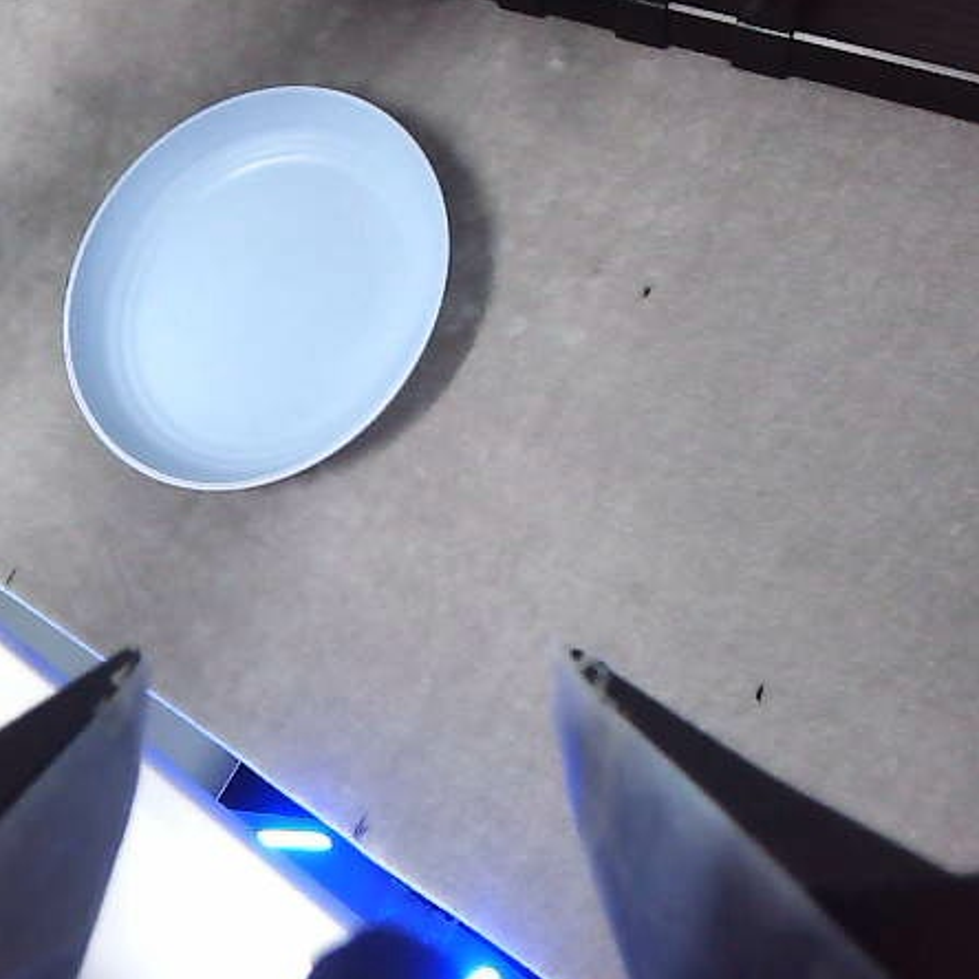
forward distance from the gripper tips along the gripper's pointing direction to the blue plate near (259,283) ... 371 mm
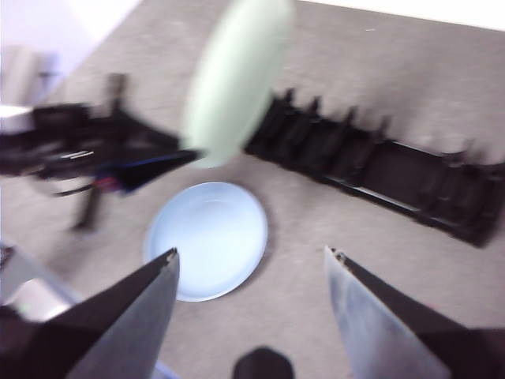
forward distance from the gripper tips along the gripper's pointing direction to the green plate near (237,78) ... 285 mm
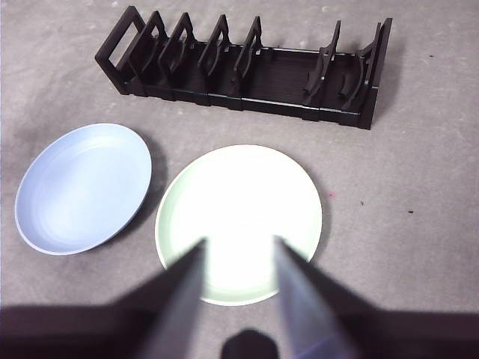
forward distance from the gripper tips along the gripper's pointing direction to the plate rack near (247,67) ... 414 mm
